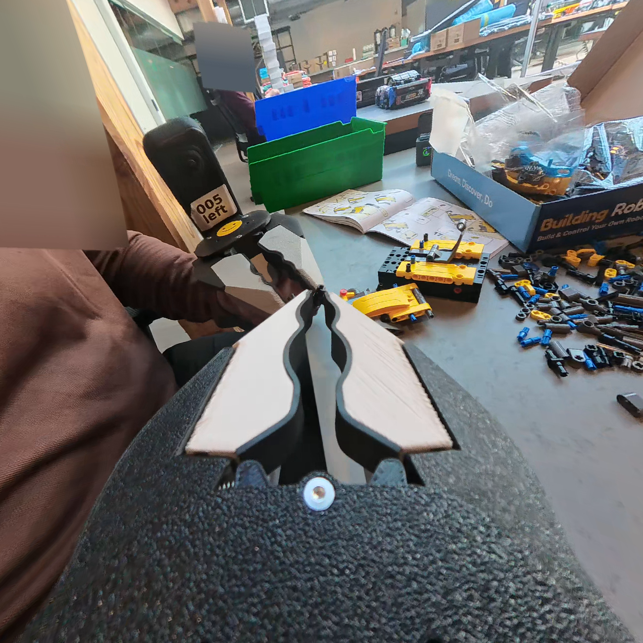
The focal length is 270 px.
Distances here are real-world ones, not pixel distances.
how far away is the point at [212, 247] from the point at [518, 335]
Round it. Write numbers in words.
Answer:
twenty-seven centimetres
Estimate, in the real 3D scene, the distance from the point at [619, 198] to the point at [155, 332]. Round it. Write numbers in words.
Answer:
one hundred seventy-nine centimetres
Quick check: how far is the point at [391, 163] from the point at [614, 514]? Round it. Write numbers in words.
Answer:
seventy-three centimetres
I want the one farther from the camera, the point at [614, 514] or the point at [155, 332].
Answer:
the point at [155, 332]
